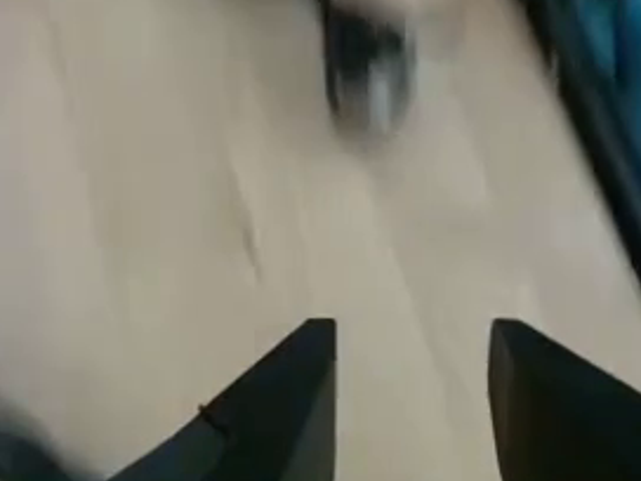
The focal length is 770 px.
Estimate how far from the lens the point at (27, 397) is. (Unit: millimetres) Around 225 mm
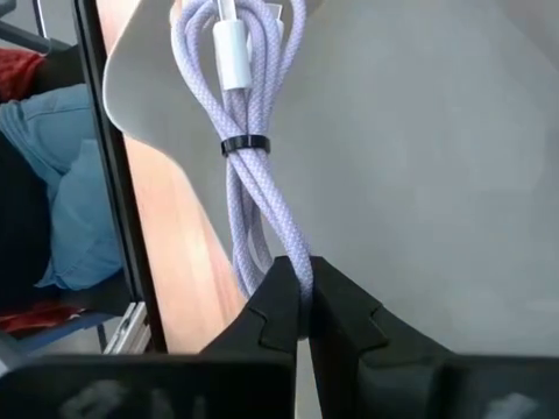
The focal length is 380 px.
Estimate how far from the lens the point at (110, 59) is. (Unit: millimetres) Around 152 mm
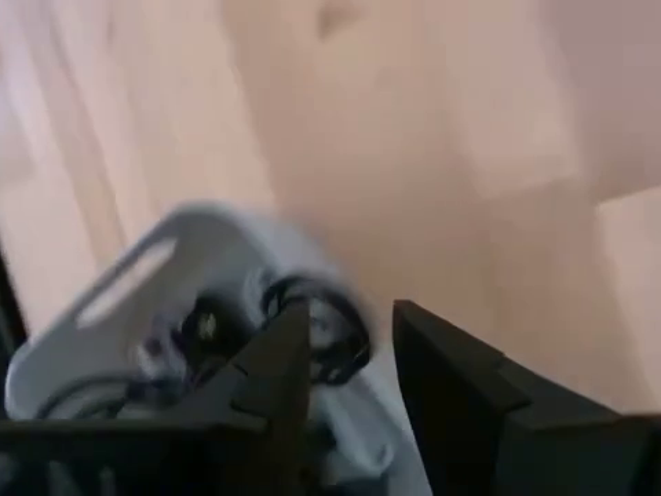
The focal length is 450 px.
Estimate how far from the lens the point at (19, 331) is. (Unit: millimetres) Around 281 mm
